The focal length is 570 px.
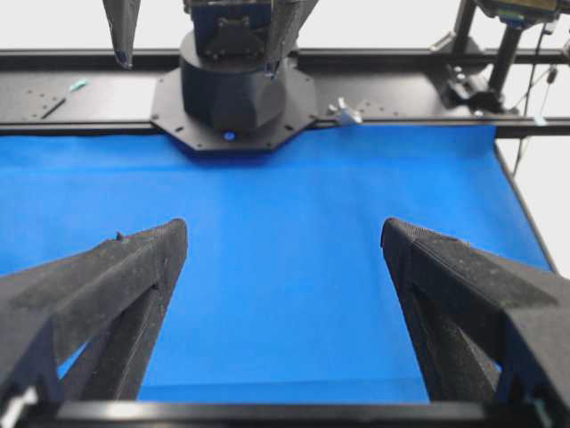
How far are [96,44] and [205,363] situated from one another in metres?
0.510

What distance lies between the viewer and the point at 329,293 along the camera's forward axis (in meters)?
0.530

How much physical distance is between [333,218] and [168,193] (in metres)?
0.176

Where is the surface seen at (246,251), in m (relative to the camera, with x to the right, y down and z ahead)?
(-0.028, 0.040, 0.556)

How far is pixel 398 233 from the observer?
0.146m

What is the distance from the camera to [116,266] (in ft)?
0.388

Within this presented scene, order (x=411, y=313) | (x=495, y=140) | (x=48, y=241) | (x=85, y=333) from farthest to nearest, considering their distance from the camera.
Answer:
(x=495, y=140) → (x=48, y=241) → (x=411, y=313) → (x=85, y=333)

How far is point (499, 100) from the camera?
733 mm

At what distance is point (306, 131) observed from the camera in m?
0.659

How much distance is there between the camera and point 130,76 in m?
0.753

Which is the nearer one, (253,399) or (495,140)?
(253,399)

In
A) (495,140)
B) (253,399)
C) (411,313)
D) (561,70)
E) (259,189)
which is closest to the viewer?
(411,313)

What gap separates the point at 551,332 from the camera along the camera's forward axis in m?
0.088

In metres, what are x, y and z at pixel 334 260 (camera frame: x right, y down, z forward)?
(0.058, 0.049, 0.553)

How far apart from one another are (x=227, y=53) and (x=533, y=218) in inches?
14.46

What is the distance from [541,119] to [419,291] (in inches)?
25.08

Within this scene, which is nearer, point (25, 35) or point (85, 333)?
point (85, 333)

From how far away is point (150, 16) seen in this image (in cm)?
87.6

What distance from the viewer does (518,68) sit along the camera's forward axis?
2.616ft

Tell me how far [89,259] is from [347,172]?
52.7cm

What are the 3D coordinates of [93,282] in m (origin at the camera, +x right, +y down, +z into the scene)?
(-0.035, 0.014, 0.108)

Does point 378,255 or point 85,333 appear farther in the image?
point 378,255

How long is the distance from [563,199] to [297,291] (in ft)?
1.048
